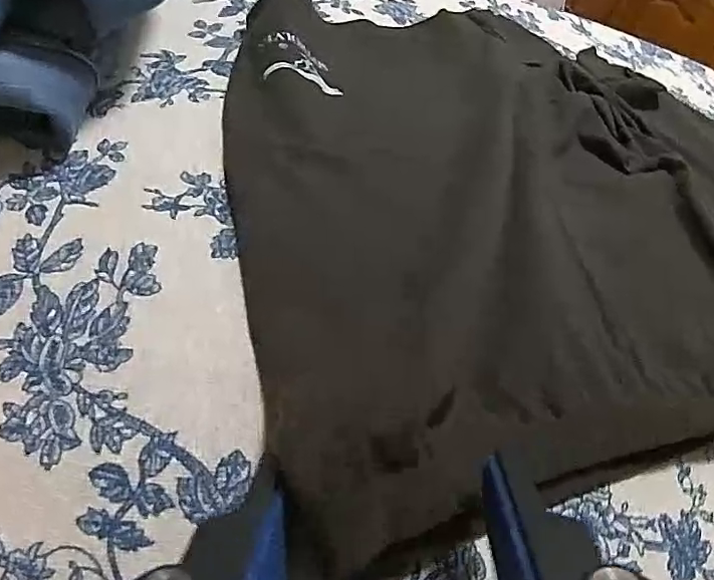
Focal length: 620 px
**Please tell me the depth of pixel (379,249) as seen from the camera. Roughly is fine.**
Somewhere near 18 centimetres.

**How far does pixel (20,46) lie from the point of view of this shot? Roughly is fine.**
That's 16 centimetres.

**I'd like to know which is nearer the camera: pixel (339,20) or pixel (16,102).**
I'd say pixel (16,102).

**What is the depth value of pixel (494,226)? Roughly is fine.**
Close to 20 centimetres.

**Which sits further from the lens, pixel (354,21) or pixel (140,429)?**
Pixel (354,21) is the more distant one.

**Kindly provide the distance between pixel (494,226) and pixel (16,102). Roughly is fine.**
Around 15 centimetres, point to point.

